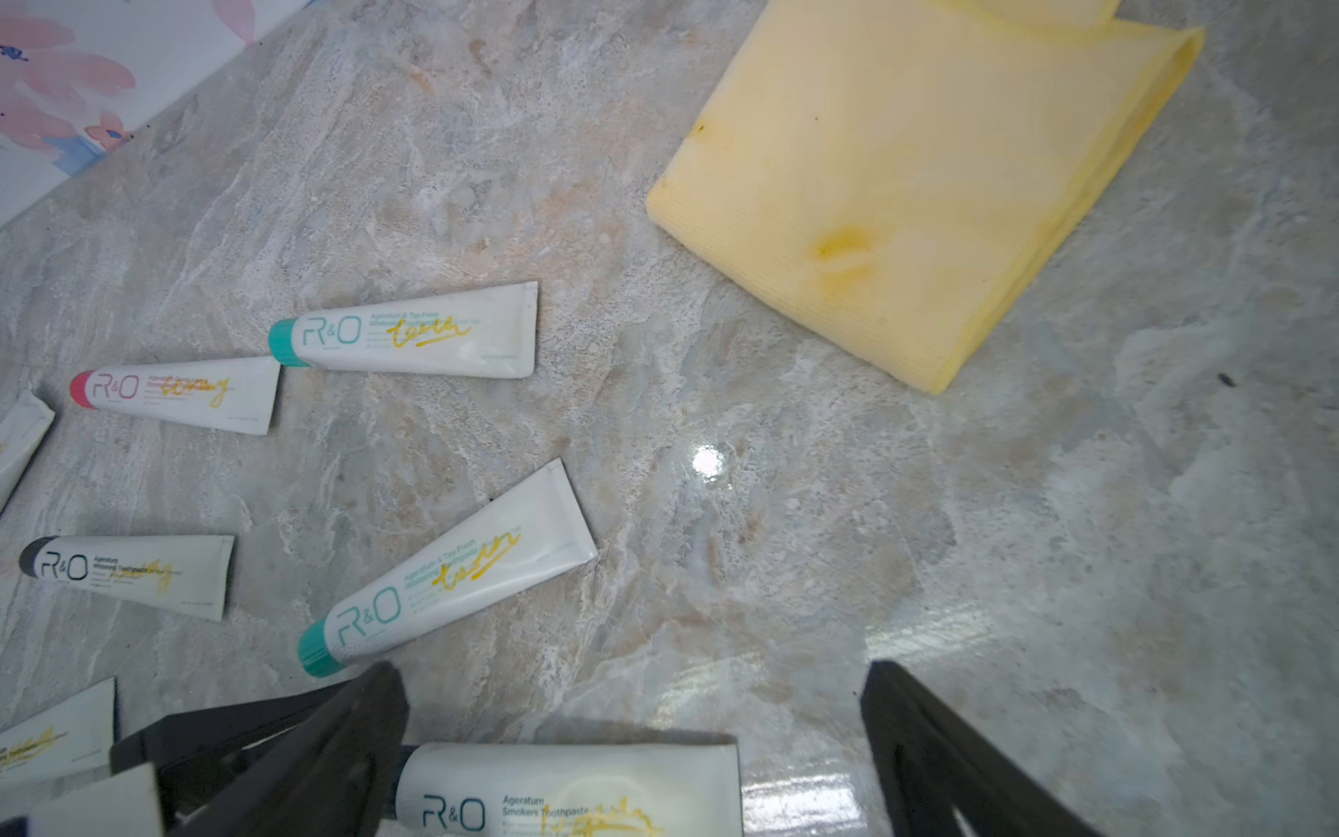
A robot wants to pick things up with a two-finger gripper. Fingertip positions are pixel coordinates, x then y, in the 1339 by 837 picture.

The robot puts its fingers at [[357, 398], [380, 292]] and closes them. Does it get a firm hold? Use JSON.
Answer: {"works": true}

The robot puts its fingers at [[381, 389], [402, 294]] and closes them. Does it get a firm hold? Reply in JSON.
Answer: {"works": true}

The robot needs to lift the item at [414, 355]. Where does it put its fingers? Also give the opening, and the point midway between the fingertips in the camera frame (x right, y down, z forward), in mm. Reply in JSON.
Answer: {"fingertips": [[405, 394], [417, 287]], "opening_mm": 60, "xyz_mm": [-138, -43, 276]}

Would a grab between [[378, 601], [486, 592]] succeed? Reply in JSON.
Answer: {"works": false, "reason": "too_narrow"}

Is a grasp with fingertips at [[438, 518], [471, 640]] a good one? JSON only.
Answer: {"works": true}

